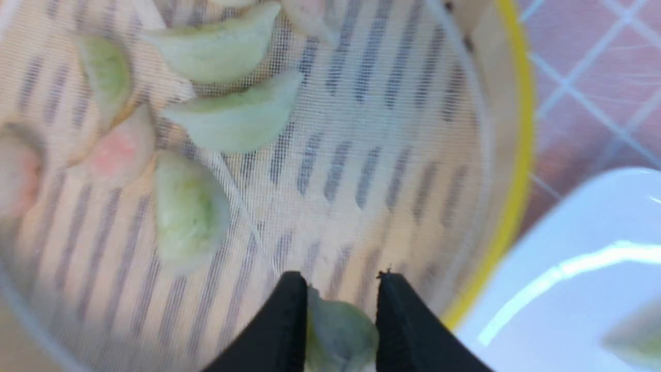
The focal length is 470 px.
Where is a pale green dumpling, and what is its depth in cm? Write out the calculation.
Position in the image: (212, 53)
Endpoints: (212, 24), (226, 83)
Size in pixels = √((226 − 212)² + (83 − 24)²) = 61 px
Actual size ≈ 2.5 cm
Depth = focal length × actual size ÷ size in pixels = 470 × 2.5 ÷ 61 = 19.3 cm
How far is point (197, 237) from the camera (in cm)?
20.1
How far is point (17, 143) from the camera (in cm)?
20.9
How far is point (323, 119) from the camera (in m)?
0.219
